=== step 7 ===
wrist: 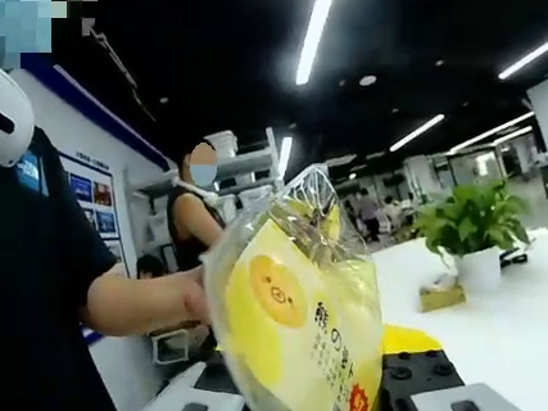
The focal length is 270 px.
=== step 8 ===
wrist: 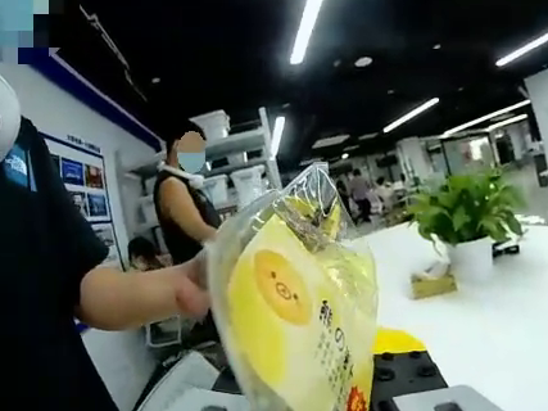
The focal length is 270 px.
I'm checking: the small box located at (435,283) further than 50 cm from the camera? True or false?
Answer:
True.
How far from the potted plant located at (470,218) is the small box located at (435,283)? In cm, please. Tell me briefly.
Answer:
They're about 20.2 cm apart.
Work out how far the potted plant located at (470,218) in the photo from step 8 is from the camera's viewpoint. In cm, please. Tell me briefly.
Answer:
It's about 54.9 cm away.
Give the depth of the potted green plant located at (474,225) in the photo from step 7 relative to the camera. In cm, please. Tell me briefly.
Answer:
55.5 cm from the camera.
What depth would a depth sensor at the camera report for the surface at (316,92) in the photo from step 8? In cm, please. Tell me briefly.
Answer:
Roughly 369.5 cm.
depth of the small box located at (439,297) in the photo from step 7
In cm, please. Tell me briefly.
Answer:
Estimated at 60.2 cm.
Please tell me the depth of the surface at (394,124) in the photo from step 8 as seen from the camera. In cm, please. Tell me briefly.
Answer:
501.4 cm from the camera.
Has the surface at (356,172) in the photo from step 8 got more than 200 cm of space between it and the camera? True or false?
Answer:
True.
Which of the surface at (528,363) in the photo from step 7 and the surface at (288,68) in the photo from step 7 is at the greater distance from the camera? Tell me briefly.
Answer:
The surface at (288,68) in the photo from step 7.
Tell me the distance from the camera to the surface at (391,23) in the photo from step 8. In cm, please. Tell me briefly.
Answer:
I'd estimate 222.7 cm.
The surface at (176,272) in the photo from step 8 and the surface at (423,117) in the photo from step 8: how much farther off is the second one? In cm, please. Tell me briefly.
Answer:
About 455.2 cm further away.
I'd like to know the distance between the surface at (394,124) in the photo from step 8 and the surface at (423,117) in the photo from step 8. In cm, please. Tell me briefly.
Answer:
~68.0 cm
